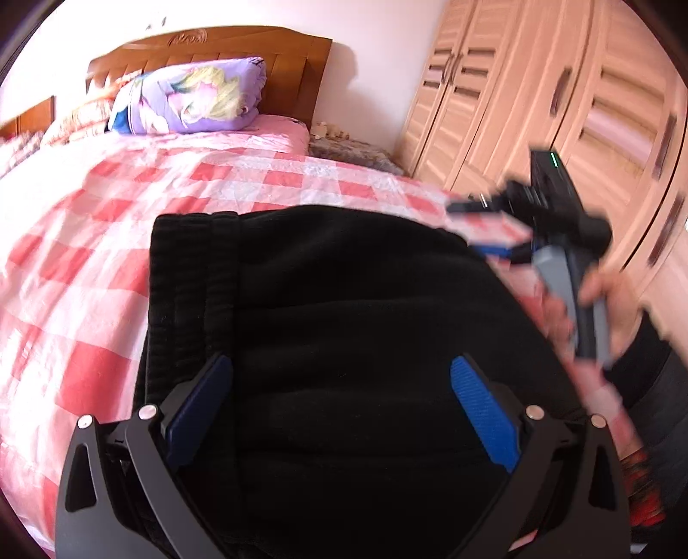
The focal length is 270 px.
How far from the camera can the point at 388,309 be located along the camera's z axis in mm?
151

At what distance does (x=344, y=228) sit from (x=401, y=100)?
1812mm

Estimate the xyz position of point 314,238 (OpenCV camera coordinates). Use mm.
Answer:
(-17, -27, 155)

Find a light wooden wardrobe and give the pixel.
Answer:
(559, 108)

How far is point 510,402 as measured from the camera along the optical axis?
68 mm

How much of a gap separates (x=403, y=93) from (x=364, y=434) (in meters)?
1.925

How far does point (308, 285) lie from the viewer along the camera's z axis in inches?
5.68

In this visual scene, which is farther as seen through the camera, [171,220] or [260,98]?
[260,98]

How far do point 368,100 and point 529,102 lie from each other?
1.140 m

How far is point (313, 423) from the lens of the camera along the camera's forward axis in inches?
3.79

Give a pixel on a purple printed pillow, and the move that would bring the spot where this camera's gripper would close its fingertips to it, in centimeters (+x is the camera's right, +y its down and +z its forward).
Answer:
[194, 97], offset (-59.6, -78.6, 61.4)

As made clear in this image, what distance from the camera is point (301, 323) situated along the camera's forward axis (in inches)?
5.10

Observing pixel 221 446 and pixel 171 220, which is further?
pixel 171 220

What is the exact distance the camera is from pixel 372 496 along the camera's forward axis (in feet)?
0.265

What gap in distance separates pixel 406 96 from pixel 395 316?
1.861 meters

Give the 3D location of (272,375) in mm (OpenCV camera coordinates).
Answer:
(-31, 41, 110)

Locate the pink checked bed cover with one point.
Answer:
[78, 267]

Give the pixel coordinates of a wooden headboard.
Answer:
(207,56)

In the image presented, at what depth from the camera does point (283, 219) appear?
15.2 centimetres

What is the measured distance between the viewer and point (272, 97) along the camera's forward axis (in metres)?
1.229

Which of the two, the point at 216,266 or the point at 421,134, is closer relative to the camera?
the point at 216,266

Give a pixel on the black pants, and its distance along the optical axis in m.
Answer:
(327, 310), 0.137 m
